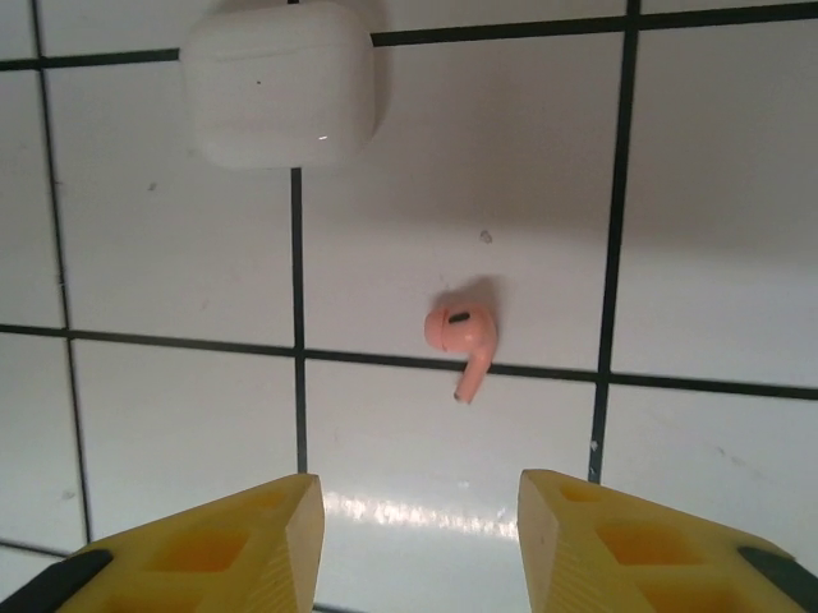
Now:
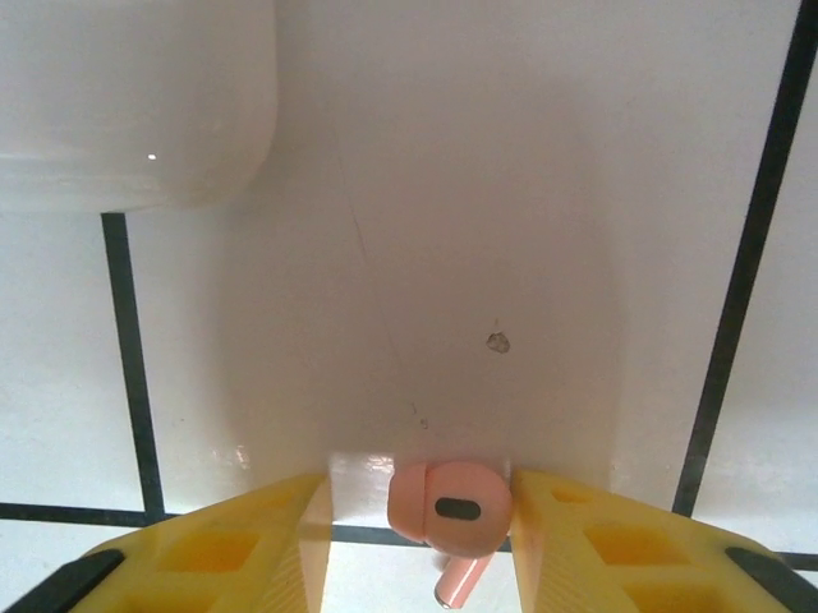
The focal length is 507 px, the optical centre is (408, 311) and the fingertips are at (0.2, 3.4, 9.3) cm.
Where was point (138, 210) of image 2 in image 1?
[308, 164]
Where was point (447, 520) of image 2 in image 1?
[455, 324]
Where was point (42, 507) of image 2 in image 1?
[239, 345]
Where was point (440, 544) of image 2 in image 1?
[453, 347]
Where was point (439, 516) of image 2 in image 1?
[451, 324]
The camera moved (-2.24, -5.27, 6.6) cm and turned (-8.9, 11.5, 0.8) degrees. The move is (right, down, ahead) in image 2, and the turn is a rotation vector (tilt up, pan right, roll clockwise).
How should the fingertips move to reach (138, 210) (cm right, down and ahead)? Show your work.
Same point in image 1: (308, 164)
Lens distortion: small
Without the rotation = (308, 164) rotated by (8.9, -11.5, -0.8) degrees = (183, 63)
Shift in y = 63 - 210 = -147 px
Pixels from centre = 63 - 311 = -248 px
Depth = (focal length * move down - pixels from centre * move ahead) / shift = (507 * (-5.27) - (-248) * 6.6) / (-147) = (-2671.89 - (-1636.8)) / (-147) = -1035.09 / (-147) = 7.0 cm
Right of the camera = (x - centre x) * depth / focal length = (138 - 408) * 7.0 / 507 = -3.7 cm
Down from the camera = (y - centre y) * depth / focal length = (210 - 311) * 7.0 / 507 = -1.4 cm
From the fingertips = (right, down, depth) - fingertips = (-3.7, -1.4, 7.0) - (0.2, 3.4, 9.3) = (-3.9, -4.8, -2.3) cm
Between the fingers? no
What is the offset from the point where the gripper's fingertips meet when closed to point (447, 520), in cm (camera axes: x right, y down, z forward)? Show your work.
Same point in image 1: (455, 324)
Lens distortion: small
Without the rotation = (455, 324) rotated by (8.9, -11.5, -0.8) degrees = (352, 245)
Shift in y = 245 - 520 = -275 px
Pixels from centre = 245 - 311 = -66 px
Depth = (focal length * move down - pixels from centre * move ahead) / shift = (507 * (-5.27) - (-66) * 6.6) / (-275) = (-2671.89 - (-435.6)) / (-275) = -2236.29 / (-275) = 8.1 cm
Right of the camera = (x - centre x) * depth / focal length = (447 - 408) * 8.1 / 507 = 0.6 cm
Down from the camera = (y - centre y) * depth / focal length = (520 - 311) * 8.1 / 507 = 3.3 cm
From the fingertips = (right, down, depth) - fingertips = (0.6, 3.3, 8.1) - (0.2, 3.4, 9.3) = (0.4, -0.1, -1.2) cm
Between the fingers? yes
